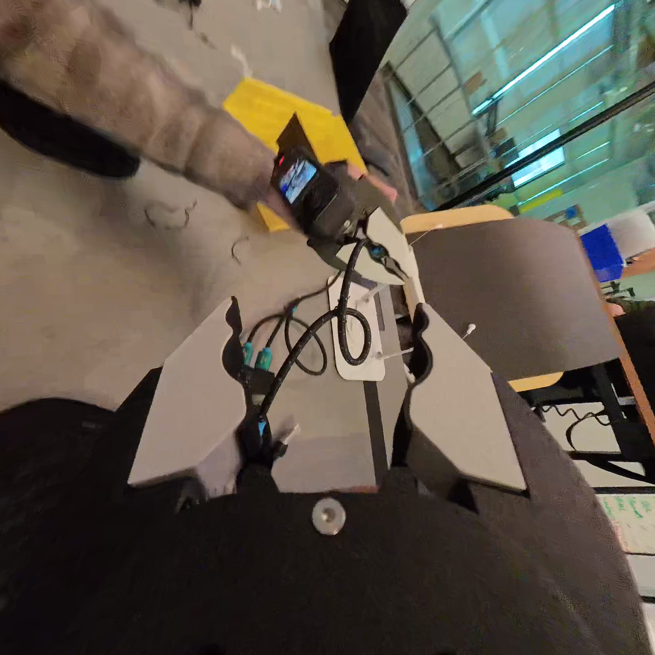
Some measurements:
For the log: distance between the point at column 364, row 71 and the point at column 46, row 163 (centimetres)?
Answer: 117.4
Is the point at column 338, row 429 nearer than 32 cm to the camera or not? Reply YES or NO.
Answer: NO
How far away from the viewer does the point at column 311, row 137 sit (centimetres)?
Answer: 62.6
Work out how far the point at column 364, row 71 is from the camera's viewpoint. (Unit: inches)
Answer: 40.9
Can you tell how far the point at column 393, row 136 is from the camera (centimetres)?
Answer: 372.5
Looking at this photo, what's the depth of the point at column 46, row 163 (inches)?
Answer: 11.5
